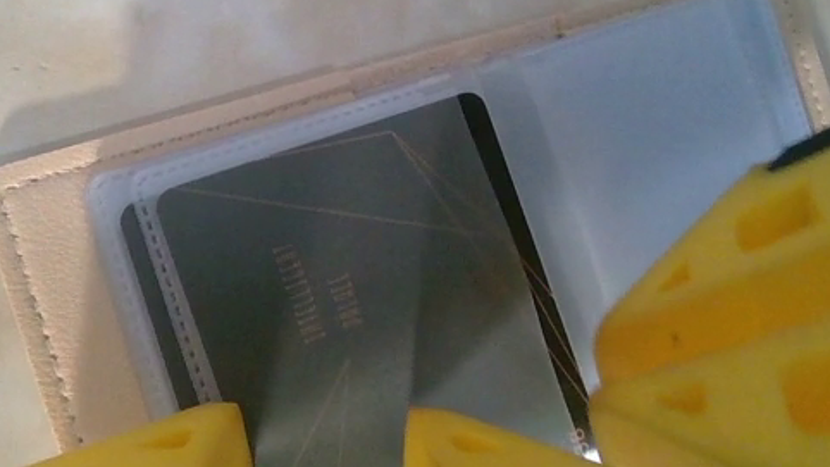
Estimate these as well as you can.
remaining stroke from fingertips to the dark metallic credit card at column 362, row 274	22 mm
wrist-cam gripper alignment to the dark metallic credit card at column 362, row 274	Right 6 mm, then up 13 mm
